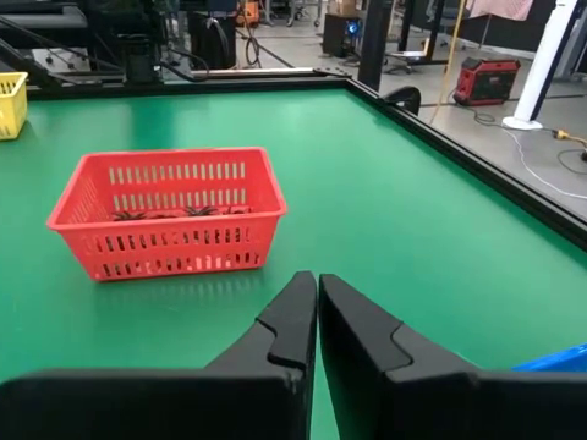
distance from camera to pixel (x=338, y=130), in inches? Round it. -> 24 inches
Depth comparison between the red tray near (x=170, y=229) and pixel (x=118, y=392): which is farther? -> the red tray near (x=170, y=229)
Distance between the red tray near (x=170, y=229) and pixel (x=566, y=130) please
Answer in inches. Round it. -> 122 inches
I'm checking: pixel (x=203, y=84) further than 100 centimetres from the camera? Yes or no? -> no
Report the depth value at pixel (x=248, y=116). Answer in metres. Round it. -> 0.65 metres
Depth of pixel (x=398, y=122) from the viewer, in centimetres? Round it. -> 65 centimetres
